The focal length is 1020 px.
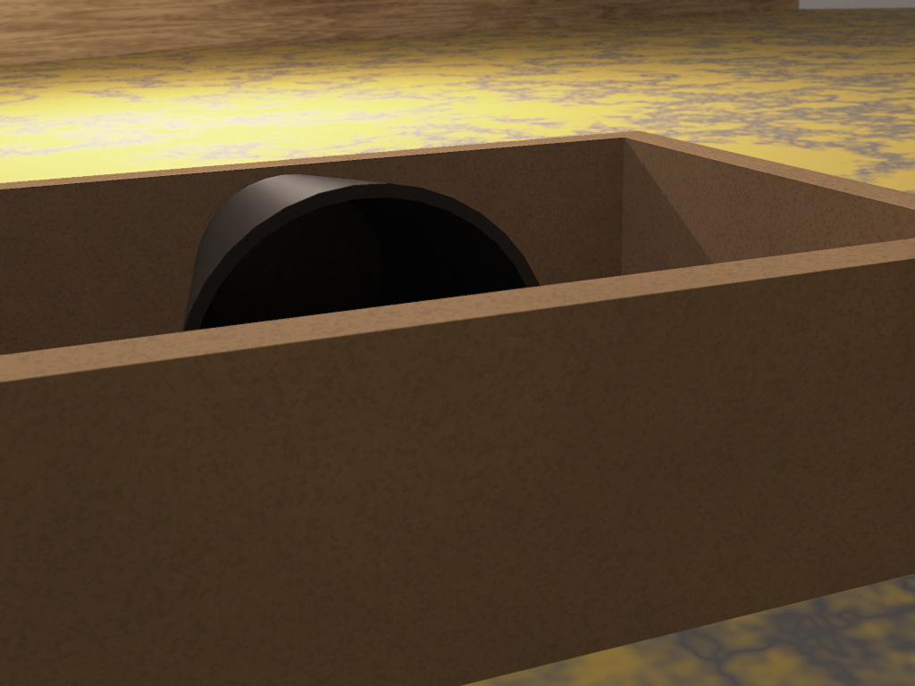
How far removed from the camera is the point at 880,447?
217 mm

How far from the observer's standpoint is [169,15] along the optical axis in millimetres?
2687

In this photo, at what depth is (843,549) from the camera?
223mm

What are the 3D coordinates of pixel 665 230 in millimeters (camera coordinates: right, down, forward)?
(74, -40, 362)

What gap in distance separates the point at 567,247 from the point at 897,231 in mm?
151

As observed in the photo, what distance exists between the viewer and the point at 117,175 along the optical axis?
33.6 centimetres

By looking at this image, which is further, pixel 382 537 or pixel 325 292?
pixel 325 292

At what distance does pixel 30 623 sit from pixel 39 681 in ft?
0.037

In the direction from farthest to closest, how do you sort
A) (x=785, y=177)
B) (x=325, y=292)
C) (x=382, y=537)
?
(x=325, y=292) > (x=785, y=177) > (x=382, y=537)

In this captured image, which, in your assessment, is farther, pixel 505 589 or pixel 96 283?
pixel 96 283

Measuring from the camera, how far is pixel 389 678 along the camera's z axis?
194mm

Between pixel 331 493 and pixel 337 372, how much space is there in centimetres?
2.2

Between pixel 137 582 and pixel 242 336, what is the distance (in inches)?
1.77

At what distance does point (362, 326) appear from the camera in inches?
6.88

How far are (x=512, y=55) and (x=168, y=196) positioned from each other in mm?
1851

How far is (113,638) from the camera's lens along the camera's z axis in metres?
0.173

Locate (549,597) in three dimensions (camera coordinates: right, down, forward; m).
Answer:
(0.018, 0.050, 0.201)

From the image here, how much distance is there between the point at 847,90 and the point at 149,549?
48.42 inches

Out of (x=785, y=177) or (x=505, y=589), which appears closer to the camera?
(x=505, y=589)

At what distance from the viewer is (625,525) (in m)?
0.201

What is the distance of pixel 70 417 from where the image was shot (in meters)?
0.160

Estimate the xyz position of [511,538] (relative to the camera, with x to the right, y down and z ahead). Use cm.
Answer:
(1.0, 3.7, 19.4)

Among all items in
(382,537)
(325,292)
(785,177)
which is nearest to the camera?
(382,537)
